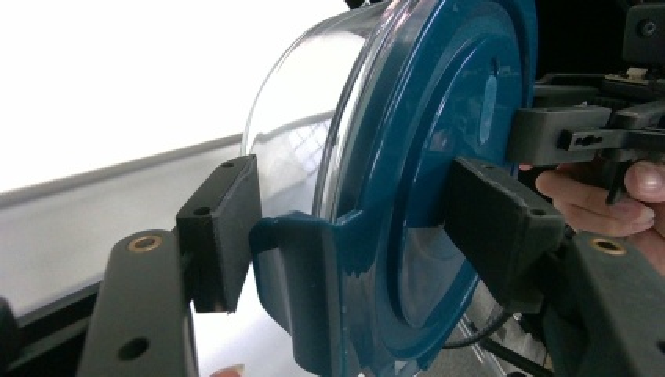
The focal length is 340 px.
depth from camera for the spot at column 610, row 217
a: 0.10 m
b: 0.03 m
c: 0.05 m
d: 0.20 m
d
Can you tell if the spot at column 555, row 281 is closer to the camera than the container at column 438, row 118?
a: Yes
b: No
a
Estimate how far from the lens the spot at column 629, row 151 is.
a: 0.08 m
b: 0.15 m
b
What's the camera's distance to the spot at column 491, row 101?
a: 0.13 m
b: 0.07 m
a
